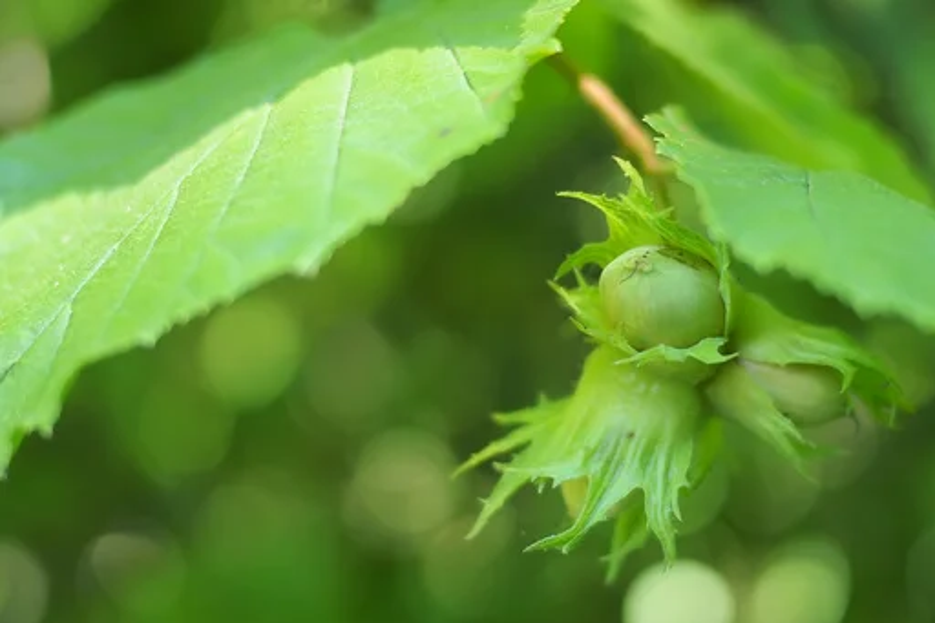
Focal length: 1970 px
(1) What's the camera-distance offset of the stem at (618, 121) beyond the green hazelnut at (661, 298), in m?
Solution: Compared with the green hazelnut at (661, 298), the stem at (618, 121) is farther from the lens by 0.038 metres.
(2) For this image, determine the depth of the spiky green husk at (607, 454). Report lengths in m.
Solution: Along the camera's viewing axis, the spiky green husk at (607, 454) is 0.239 metres out.
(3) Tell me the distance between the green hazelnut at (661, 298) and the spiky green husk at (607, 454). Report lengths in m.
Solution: In the real scene, the green hazelnut at (661, 298) and the spiky green husk at (607, 454) are separated by 0.021 metres, point to point.
